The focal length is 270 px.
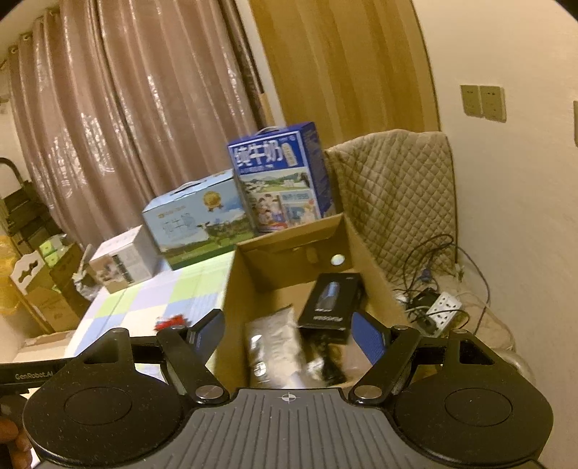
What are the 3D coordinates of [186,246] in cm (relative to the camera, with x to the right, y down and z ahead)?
(-28.7, -1.1, 72.1)

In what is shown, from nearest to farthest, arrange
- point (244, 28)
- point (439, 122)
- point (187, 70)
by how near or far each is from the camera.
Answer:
point (439, 122)
point (244, 28)
point (187, 70)

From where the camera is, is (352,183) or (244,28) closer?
(352,183)

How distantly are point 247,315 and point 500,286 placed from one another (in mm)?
730

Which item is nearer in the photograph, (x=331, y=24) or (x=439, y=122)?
(x=331, y=24)

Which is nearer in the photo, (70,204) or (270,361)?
(270,361)

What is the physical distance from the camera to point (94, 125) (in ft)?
4.078

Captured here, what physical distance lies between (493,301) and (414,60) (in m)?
0.794

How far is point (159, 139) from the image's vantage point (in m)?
1.406

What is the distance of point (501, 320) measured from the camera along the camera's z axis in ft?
2.089

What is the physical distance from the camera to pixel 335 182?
2.385 ft

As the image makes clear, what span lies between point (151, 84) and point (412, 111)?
4.557ft

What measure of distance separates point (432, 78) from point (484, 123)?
25.3 centimetres

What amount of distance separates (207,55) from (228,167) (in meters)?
0.701

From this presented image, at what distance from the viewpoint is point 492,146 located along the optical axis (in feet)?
1.696

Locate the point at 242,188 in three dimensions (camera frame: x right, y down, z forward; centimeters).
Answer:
(-12.6, -16.7, 71.5)

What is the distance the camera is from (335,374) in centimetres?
32.2

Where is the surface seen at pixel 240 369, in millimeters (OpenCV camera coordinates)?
(-64, 156, 326)

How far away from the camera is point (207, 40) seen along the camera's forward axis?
1.126 m

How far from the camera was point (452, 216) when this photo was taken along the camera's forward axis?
79.5 centimetres

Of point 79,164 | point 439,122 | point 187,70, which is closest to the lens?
point 439,122

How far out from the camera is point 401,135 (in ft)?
2.283

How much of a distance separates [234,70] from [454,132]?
1.151 m
